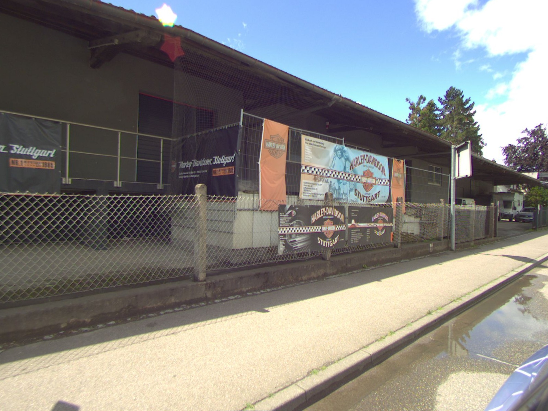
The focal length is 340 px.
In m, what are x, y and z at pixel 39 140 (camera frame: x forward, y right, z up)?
(6.09, -4.39, 1.17)

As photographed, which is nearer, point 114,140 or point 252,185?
point 252,185

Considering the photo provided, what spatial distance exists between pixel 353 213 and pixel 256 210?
6.78ft

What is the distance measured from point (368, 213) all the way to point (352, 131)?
1001 cm

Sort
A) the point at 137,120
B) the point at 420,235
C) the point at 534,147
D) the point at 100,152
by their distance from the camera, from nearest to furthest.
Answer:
the point at 100,152, the point at 137,120, the point at 420,235, the point at 534,147

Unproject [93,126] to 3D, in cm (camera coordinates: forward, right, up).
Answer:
(831, -456, 193)

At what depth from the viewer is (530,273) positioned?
29.1ft

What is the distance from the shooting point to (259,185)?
6.83 m

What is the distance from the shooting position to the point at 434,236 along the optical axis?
12339 millimetres

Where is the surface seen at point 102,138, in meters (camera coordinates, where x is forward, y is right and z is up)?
(8.47, -4.40, 1.64)

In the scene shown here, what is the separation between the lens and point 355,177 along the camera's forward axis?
9074mm

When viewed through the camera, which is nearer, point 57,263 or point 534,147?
point 57,263

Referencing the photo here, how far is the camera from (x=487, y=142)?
197ft

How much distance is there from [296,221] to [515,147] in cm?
7651

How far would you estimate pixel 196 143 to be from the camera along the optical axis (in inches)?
285

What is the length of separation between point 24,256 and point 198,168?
359 cm

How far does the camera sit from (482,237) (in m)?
14.1

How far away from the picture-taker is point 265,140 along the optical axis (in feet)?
22.5

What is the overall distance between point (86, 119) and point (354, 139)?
39.5 feet

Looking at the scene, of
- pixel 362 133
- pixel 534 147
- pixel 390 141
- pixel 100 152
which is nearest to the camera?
pixel 100 152

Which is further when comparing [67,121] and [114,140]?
[114,140]

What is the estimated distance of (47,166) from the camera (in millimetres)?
6206

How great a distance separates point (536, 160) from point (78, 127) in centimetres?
7895
